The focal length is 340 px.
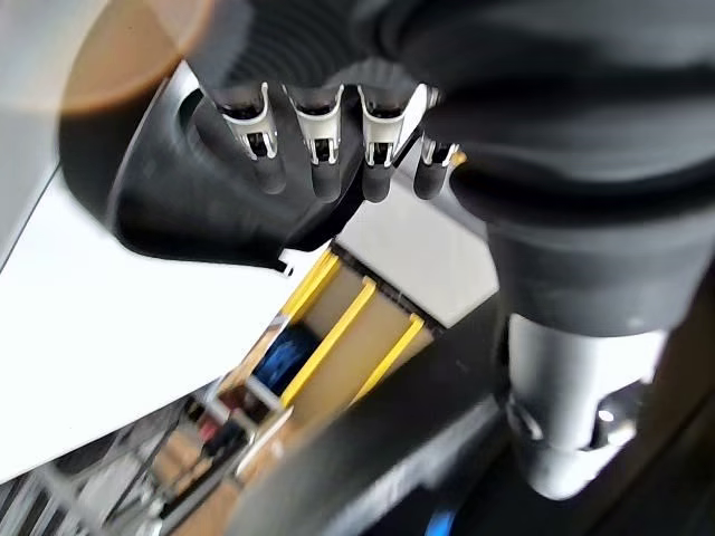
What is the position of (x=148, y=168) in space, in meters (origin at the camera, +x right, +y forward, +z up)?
(-0.099, 0.151, 0.050)

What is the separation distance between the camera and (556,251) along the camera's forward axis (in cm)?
6.7

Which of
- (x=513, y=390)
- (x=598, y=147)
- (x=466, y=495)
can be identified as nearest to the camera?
(x=598, y=147)

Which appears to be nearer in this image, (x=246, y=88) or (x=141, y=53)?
(x=246, y=88)

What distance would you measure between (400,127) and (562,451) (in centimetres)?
12.3

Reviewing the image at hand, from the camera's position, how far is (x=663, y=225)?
0.057 metres

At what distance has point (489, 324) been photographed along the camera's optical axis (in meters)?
0.151

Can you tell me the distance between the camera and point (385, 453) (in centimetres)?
14.3

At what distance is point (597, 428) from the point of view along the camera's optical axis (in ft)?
0.321

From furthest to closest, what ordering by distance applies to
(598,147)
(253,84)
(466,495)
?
1. (466,495)
2. (253,84)
3. (598,147)

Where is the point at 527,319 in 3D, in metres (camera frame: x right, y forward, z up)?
(0.042, 0.088, -0.011)

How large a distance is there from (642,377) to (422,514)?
114 mm

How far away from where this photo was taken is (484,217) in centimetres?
7.4

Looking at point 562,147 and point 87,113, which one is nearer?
point 562,147

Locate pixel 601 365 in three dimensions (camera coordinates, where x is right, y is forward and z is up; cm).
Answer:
(5.9, 8.4, -2.2)

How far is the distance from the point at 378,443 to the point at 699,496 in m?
0.173

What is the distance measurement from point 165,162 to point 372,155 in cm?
9.7

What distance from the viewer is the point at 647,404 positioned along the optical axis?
0.178 metres

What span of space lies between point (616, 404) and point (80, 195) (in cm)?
19.9

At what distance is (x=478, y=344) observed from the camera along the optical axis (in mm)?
149

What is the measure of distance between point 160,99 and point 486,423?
184 millimetres

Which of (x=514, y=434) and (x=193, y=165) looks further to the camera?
(x=193, y=165)

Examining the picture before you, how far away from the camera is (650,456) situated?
0.177 metres
